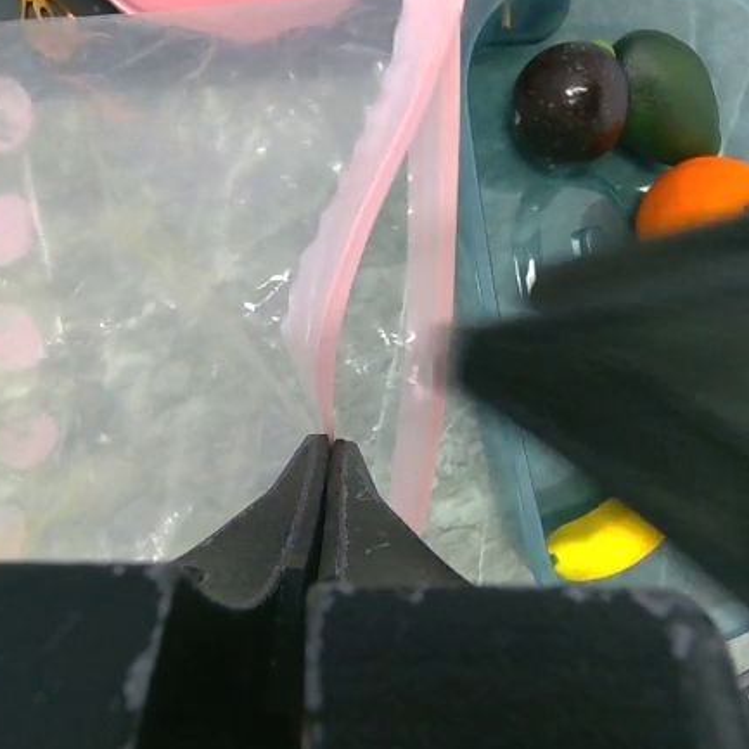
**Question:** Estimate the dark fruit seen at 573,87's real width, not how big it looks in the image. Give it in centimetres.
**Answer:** 6.1

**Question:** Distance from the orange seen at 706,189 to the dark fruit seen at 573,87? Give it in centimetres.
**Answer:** 9.8

